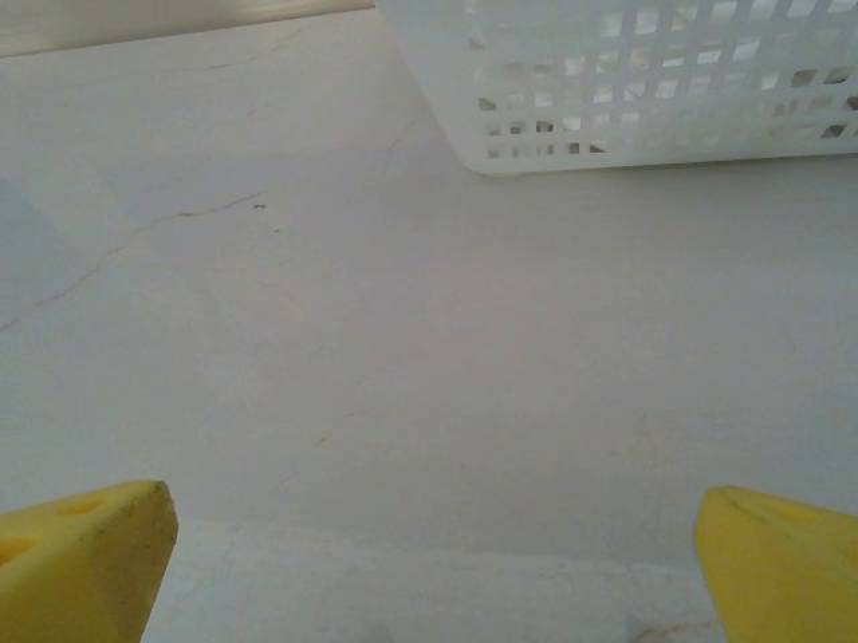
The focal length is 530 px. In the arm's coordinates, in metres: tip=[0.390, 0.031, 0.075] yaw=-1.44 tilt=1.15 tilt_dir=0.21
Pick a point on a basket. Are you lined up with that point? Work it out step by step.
Basket: at (538, 86)
Spot straight below the gripper: (470, 587)
Offset right in the image ≈ 0.036 m
Offset up in the image ≈ 0.147 m
Image right, in the arm's axes = (cos(yaw), sin(yaw)) = (cos(-1.44), sin(-1.44)) = (0.130, -0.991)
Image up, in the arm's axes = (-sin(yaw), cos(yaw)) = (0.991, 0.130)
Move = offset right * image right + offset up * image up = 0.036 * (0.130, -0.991) + 0.147 * (0.991, 0.130) = (0.150, -0.017) m
Goal = tip + move = (0.390, 0.031) + (0.150, -0.017) = (0.540, 0.014) m
Length of the move = sqrt(0.150^2 + (-0.017)^2) = 0.151 m
Lined up (within 0.02 m)? 0.151 >= 0.02, so no
